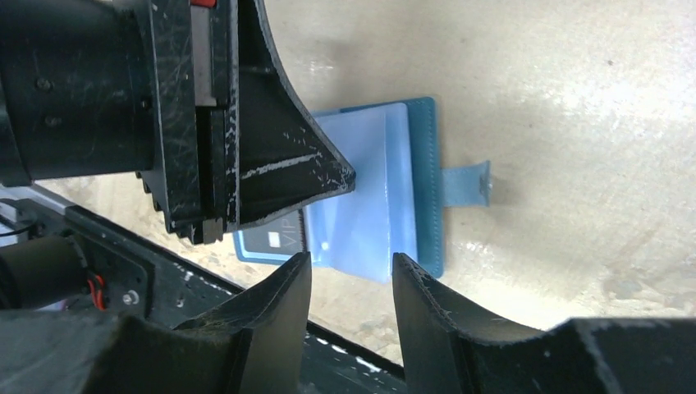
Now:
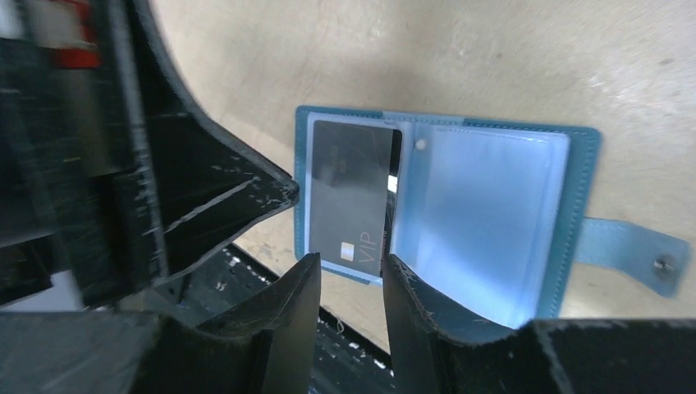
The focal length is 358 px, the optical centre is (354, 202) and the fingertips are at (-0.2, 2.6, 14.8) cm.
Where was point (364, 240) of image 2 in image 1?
[285, 226]
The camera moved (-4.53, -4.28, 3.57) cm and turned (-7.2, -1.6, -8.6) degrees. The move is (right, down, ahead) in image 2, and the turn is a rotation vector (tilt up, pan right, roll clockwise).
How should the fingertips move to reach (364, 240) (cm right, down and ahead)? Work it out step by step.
In image 1: (285, 226)
Lens distortion: small
Corrected for the turn = (285, 226) rotated by (7.2, 1.6, 8.6) degrees = (296, 171)
Disparity in y = 171 - 240 = -69 px
Pixels from centre = 171 - 202 = -31 px
Depth = (focal length * move down - pixels from centre * move ahead) / disparity = (358 * (-4.28) - (-31) * 3.57) / (-69) = (-1532.24 - (-110.67)) / (-69) = -1421.57 / (-69) = 20.6 cm
Right of the camera = (x - centre x) * depth / focal length = (364 - 354) * 20.6 / 358 = 0.6 cm
Down from the camera = (y - centre y) * depth / focal length = (240 - 202) * 20.6 / 358 = 2.2 cm
From the fingertips = (right, down, depth) - fingertips = (0.6, 2.2, 20.6) - (-0.2, 2.6, 14.8) = (0.8, -0.4, 5.8) cm
If I closed now, would that point be between the fingertips? no
